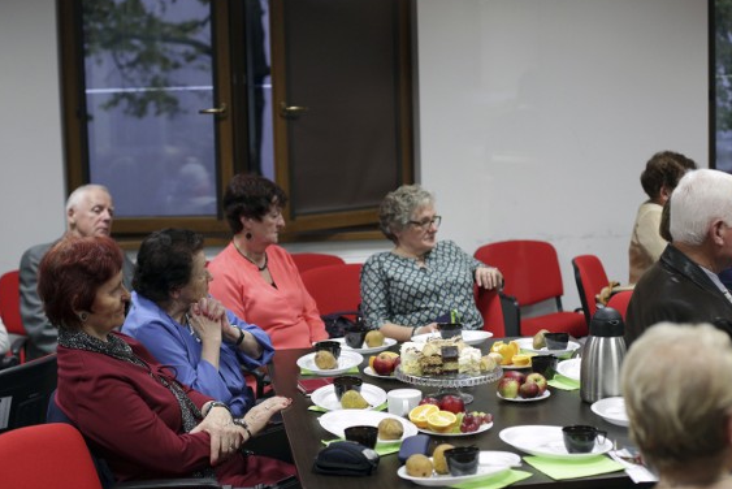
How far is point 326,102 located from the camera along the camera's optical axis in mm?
5591

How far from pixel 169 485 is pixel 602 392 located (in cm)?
115

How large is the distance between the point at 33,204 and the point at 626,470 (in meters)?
4.01

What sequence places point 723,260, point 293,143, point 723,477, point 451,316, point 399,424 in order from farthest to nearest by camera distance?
point 293,143
point 451,316
point 723,260
point 399,424
point 723,477

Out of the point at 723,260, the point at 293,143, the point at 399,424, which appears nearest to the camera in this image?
the point at 399,424

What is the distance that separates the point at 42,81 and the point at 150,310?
8.69 ft

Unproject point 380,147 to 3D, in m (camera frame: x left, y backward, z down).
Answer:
(-0.08, -5.82, -0.54)

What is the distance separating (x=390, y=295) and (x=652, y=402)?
2.87 meters

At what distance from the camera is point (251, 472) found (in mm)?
3122

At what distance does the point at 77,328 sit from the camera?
2661mm

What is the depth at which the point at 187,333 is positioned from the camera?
3311mm

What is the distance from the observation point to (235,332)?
11.8 feet

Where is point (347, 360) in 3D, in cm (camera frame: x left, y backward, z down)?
(6, -339, 38)

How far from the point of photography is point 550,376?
309 centimetres

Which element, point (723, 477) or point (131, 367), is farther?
point (131, 367)

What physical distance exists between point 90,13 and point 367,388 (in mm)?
3300

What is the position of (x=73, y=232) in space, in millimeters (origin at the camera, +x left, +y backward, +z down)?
(1320, -4701, -56)

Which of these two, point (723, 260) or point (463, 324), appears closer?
point (723, 260)

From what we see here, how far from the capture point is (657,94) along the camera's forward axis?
5973 millimetres

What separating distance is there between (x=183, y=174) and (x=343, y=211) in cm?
89

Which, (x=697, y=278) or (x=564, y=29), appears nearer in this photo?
(x=697, y=278)

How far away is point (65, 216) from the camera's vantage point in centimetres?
549

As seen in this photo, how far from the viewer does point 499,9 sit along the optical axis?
5783mm
